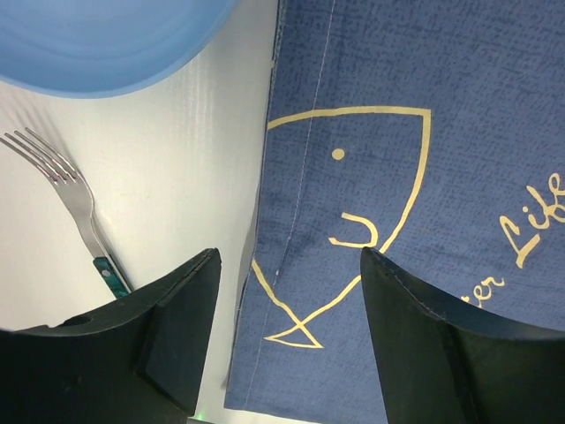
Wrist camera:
**Give the straight-line distance between the round blue plate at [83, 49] and the tool tip. Use centimeters.**
roughly 14.7 centimeters

**how far left-right is the fork relative to the hand
Use centimeters.**
From here, 14.7 centimeters left.

**4 centimeters forward along the gripper axis — would that still leave it short of the fork? True or false?**
True

